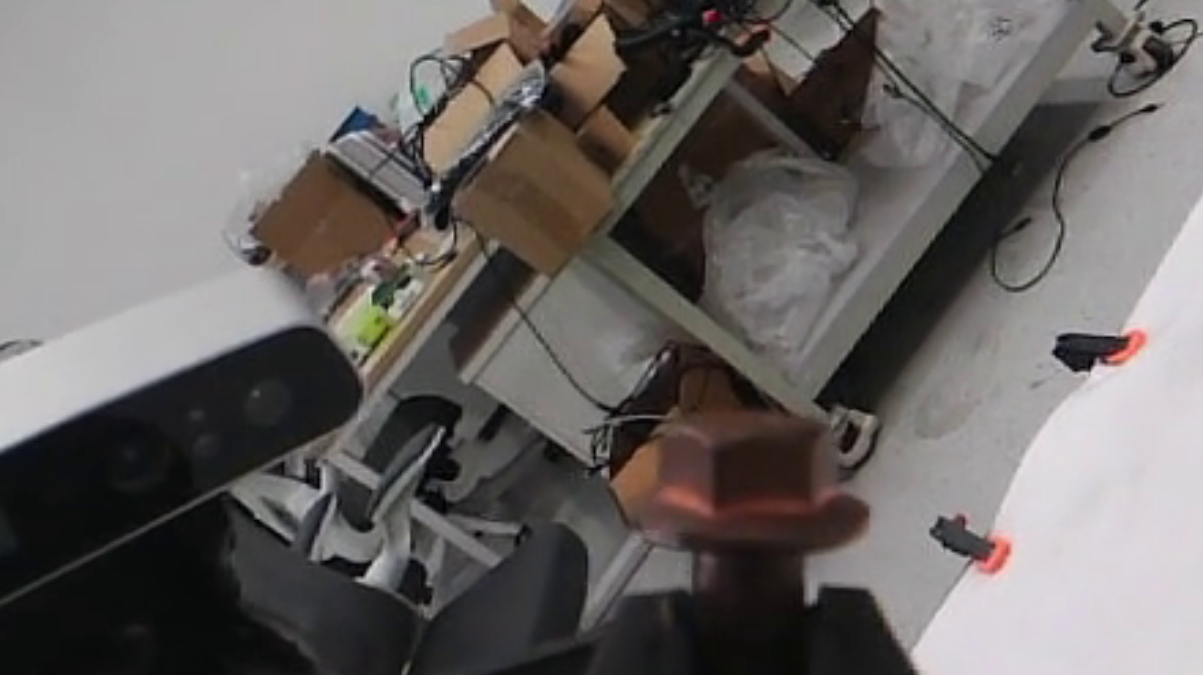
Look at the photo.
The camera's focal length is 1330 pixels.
breadth of the box seen at column 537, row 198 (m)	0.18
sensor-to-box seen at column 537, row 198 distance (m)	1.96
